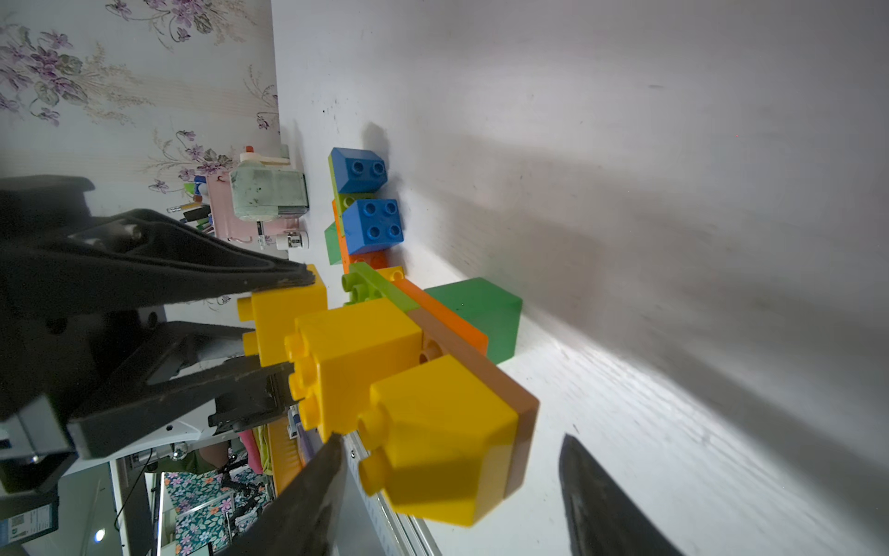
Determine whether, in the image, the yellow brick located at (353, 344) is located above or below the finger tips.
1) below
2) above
2

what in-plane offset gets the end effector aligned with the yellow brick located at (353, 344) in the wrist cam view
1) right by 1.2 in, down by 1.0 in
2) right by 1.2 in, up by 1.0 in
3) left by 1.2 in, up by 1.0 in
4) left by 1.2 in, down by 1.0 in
3

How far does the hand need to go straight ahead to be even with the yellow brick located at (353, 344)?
0.7 in

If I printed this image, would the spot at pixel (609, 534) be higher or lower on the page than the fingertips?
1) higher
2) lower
2

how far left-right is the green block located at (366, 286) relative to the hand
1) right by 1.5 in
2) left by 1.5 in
2

